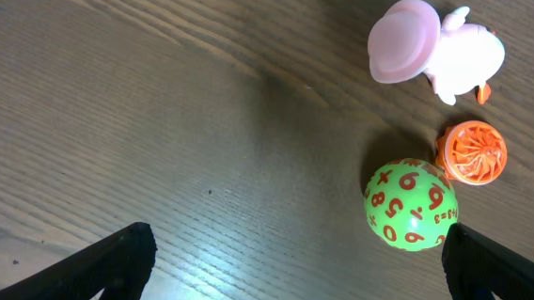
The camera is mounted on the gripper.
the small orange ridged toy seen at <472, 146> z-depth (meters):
0.244
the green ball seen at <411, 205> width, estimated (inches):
2.4
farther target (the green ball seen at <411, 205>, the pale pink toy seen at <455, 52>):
pale pink toy
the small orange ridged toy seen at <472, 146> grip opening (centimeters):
5.5
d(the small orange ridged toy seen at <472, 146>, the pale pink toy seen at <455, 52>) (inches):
3.0
